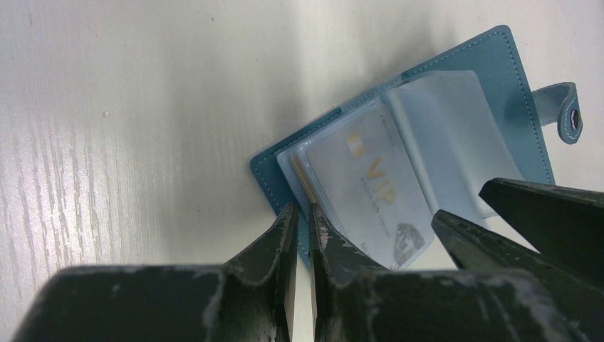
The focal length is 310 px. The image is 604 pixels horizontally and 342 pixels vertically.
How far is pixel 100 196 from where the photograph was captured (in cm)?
12.0

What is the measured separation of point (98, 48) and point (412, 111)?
14.2 cm

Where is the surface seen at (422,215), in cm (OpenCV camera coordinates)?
(6.5, 2.5, 17.4)

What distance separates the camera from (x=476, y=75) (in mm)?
158

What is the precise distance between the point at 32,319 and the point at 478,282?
1.77 inches

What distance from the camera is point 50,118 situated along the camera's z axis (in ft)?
0.37

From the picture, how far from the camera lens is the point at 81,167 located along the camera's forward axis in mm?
116

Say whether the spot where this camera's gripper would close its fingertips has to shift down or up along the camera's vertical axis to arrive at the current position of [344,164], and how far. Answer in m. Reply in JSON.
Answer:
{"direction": "up", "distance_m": 0.022}

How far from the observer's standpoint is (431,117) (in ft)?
0.51

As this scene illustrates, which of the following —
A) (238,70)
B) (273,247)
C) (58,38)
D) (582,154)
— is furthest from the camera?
(582,154)

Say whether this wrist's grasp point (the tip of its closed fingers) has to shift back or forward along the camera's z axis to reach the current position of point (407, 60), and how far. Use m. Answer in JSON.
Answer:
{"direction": "forward", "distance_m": 0.037}

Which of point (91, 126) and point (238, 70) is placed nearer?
point (91, 126)

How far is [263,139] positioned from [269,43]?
0.151 feet

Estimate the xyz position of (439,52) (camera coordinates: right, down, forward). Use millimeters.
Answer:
(86, -77, 198)

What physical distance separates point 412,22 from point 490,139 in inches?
3.37

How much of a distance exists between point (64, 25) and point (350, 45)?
127 mm

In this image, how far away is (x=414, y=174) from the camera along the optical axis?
0.17 m

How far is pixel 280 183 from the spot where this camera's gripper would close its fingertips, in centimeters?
1.7

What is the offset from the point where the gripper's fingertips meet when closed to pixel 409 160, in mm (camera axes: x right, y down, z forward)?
(58, -25, 18)

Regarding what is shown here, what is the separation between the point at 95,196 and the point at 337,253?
0.321 feet

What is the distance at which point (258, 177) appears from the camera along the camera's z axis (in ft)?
0.47

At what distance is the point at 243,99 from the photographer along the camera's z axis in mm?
143

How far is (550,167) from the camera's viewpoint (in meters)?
0.17

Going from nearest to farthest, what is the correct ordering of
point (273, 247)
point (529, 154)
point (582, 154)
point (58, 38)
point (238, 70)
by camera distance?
point (273, 247), point (58, 38), point (238, 70), point (529, 154), point (582, 154)

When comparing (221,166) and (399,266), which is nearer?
(221,166)

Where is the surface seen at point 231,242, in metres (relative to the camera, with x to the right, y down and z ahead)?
(-0.035, 0.033, 0.144)
